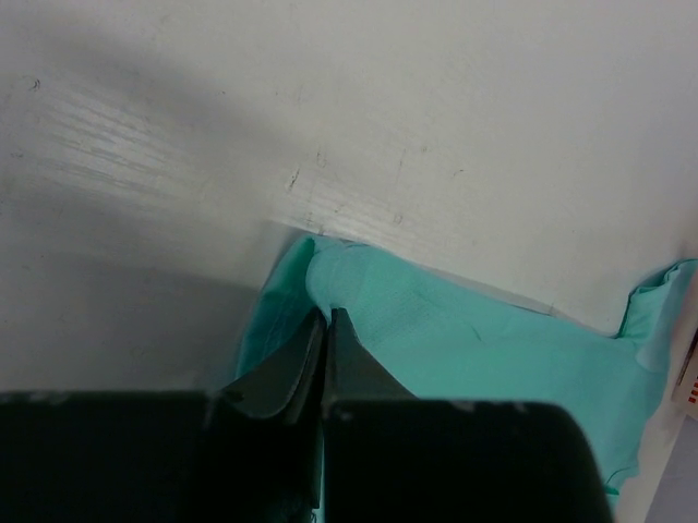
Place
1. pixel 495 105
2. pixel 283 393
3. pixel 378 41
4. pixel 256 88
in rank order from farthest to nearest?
1. pixel 495 105
2. pixel 378 41
3. pixel 256 88
4. pixel 283 393

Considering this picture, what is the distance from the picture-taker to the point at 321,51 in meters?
0.132

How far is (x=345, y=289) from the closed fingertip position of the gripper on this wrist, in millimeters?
15

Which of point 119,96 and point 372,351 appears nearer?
point 119,96

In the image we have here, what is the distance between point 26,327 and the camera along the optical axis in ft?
0.337

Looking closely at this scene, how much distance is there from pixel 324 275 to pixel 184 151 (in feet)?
0.205

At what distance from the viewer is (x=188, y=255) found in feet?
0.403

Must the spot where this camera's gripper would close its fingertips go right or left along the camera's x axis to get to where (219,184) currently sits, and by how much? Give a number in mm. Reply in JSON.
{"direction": "left", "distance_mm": 32}

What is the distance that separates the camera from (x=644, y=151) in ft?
1.008

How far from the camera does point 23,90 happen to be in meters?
0.092

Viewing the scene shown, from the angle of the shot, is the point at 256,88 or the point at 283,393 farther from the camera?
the point at 256,88

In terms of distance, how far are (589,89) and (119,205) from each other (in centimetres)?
24.7

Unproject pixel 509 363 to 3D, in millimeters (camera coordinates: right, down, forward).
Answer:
(100, 59, 261)

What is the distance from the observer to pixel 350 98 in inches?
5.63

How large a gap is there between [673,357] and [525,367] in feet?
1.272

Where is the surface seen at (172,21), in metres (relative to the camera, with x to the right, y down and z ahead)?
(-0.043, -0.061, 0.105)

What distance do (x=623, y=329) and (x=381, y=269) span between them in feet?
1.019

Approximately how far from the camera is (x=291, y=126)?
13.2cm

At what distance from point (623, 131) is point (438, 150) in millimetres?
181

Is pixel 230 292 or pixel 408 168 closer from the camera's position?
pixel 230 292

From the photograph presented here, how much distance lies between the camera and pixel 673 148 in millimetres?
341

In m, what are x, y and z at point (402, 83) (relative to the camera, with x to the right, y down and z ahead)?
(0.020, -0.066, 0.155)

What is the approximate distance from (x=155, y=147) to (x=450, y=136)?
117 mm

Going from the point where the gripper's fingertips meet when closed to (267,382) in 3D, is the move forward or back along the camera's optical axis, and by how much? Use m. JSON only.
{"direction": "back", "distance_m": 0.068}

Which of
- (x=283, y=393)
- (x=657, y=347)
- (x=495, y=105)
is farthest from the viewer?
(x=657, y=347)

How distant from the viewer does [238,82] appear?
0.391 feet

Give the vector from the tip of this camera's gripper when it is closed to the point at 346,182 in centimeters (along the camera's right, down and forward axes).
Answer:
(0.5, -4.6, 0.1)
